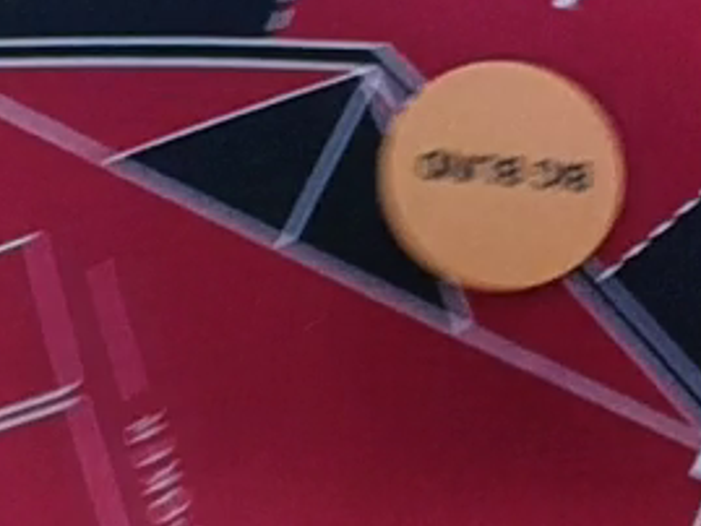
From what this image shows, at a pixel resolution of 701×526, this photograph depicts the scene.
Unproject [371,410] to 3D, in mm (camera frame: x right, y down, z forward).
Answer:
(4, 29, 174)

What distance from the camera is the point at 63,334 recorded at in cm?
18.1

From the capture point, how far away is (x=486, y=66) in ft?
0.604

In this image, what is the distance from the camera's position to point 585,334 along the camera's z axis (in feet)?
0.571

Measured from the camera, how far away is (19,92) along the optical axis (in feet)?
0.634

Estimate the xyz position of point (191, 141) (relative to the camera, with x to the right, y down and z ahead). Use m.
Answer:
(-0.034, -0.026, 0.188)

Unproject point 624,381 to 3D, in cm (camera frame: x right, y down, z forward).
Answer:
(5.5, 2.4, 17.2)

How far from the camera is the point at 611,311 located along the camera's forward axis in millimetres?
175

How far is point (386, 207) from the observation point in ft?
0.590

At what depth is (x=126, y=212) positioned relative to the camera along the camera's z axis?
0.185m

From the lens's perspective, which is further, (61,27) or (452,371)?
(61,27)

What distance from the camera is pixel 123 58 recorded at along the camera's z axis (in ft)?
0.633

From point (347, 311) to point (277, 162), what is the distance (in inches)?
1.37

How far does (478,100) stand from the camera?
18.2 centimetres

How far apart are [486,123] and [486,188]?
0.046 feet

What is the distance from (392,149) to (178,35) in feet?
0.184

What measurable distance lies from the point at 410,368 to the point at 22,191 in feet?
0.305

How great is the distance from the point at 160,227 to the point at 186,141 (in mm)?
19
